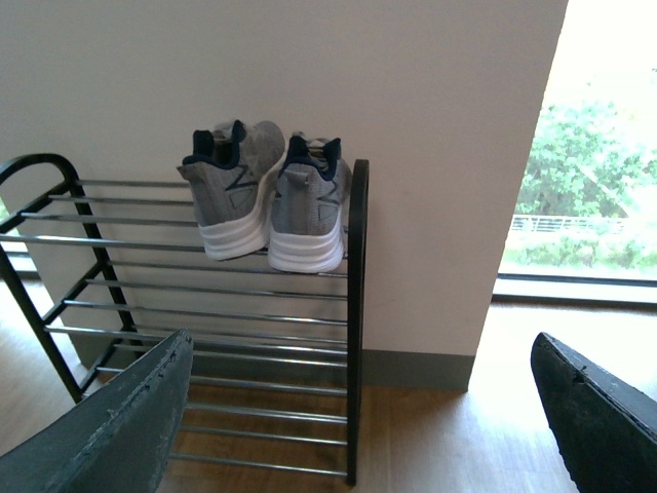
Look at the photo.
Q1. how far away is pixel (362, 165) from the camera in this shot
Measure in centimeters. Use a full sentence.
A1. The distance from the camera to pixel (362, 165) is 53.9 cm.

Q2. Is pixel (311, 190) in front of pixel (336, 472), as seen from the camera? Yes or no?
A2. yes

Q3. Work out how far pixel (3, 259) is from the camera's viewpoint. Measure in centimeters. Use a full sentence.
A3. Seen from the camera, pixel (3, 259) lies at a depth of 56.7 cm.

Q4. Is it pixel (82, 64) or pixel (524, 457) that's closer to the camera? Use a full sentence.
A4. Between pixel (82, 64) and pixel (524, 457), the one more in the foreground is pixel (82, 64).

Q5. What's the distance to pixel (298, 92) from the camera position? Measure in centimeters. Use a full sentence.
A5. Relative to the camera, pixel (298, 92) sits at a depth of 58.4 cm.

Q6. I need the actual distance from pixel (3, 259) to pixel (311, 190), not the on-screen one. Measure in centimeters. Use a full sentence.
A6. Going straight from pixel (3, 259) to pixel (311, 190) covers 47.3 cm.

